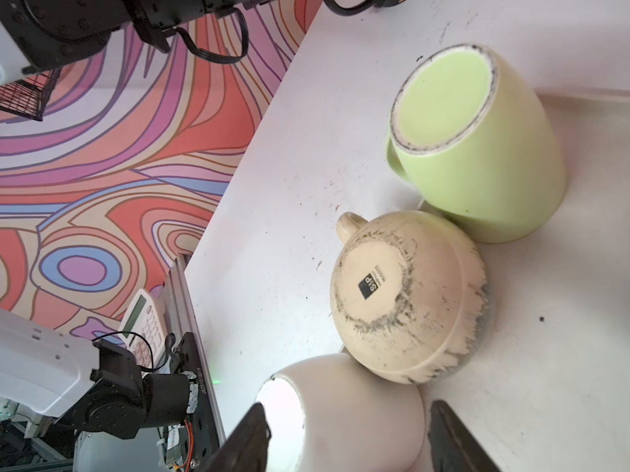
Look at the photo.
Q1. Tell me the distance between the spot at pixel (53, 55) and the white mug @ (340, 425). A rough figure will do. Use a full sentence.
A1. Measured point to point, the spot at pixel (53, 55) and the white mug @ (340, 425) are 31 centimetres apart.

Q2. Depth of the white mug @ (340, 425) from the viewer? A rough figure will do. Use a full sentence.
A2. Along the camera's viewing axis, the white mug @ (340, 425) is 17 centimetres out.

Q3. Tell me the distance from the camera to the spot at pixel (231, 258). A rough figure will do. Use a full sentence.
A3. Relative to the camera, the spot at pixel (231, 258) sits at a depth of 50 centimetres.

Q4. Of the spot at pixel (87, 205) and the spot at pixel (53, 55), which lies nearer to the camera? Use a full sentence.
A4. Of the spot at pixel (87, 205) and the spot at pixel (53, 55), nearest the camera position is the spot at pixel (53, 55).

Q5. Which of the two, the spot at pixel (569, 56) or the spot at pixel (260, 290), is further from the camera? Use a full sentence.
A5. In this photo, of the spot at pixel (569, 56) and the spot at pixel (260, 290), the more distant one is the spot at pixel (260, 290).

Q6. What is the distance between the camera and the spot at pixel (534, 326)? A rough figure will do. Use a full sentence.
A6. The spot at pixel (534, 326) appears at a camera distance of 18 centimetres.

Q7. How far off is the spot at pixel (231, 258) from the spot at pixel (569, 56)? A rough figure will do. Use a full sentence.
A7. As the crow flies, the spot at pixel (569, 56) to the spot at pixel (231, 258) is 46 centimetres.

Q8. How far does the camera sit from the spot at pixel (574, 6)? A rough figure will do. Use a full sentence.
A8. Along the camera's viewing axis, the spot at pixel (574, 6) is 21 centimetres out.

